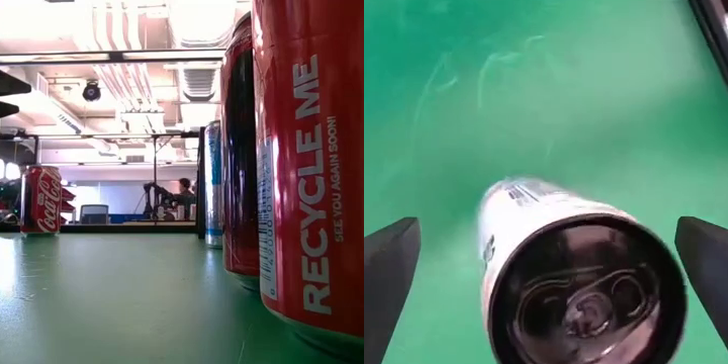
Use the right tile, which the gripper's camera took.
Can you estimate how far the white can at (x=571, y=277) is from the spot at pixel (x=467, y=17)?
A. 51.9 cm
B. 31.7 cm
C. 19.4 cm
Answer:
C
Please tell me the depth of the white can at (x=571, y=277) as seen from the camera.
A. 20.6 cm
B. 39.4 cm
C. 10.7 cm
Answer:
C
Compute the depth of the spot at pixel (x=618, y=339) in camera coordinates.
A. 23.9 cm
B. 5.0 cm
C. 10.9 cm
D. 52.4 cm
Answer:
C
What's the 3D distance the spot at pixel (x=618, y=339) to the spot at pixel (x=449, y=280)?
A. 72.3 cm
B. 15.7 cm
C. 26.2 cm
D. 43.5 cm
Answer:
B
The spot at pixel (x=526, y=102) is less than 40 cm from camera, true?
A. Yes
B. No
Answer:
A
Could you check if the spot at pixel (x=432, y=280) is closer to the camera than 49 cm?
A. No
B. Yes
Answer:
B
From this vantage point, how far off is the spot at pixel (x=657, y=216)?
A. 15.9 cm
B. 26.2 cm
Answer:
B
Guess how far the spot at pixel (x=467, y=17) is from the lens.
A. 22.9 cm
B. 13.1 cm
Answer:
A
